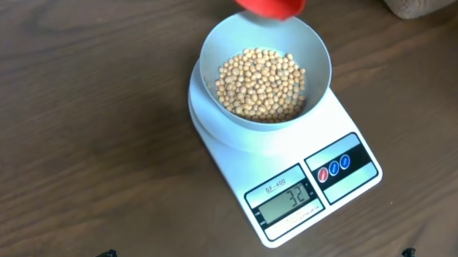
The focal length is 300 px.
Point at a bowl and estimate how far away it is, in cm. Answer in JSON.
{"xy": [245, 32], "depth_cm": 30.0}
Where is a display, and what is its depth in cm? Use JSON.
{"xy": [294, 196], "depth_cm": 31.0}
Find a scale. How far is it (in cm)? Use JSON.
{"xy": [298, 168], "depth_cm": 31.5}
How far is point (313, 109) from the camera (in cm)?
26.2
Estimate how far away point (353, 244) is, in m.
0.321
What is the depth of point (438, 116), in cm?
37.3
